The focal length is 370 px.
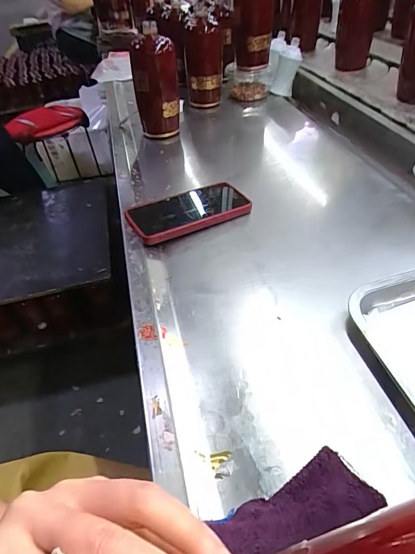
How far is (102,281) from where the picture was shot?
3.372 ft

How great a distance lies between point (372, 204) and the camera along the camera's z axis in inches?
21.07

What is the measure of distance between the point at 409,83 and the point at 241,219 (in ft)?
1.72

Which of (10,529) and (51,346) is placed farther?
(51,346)

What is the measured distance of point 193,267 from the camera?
1.446 ft

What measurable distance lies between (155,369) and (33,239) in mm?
1033

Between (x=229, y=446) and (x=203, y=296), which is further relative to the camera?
(x=203, y=296)

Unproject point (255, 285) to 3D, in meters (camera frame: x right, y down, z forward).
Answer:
(0.053, 0.009, 0.410)

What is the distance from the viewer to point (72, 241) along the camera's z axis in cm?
116.0

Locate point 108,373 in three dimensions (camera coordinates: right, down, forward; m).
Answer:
(-0.333, 0.324, 1.241)

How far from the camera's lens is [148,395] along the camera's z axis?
1.039ft

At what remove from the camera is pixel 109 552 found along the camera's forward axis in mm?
145

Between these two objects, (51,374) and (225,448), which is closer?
(225,448)

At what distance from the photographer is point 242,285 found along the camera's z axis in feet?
1.35

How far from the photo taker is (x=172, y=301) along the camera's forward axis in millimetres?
403

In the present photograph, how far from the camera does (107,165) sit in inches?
78.10

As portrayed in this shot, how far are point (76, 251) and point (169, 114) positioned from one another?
573mm

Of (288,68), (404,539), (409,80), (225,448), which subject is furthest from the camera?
(288,68)

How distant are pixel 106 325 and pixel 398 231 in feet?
2.90

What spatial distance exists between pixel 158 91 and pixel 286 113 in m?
0.32

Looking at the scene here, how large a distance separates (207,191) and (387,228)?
25.6 centimetres

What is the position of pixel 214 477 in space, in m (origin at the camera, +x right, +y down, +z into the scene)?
(0.005, 0.148, 0.273)

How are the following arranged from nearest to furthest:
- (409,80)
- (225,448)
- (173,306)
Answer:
(225,448) → (173,306) → (409,80)
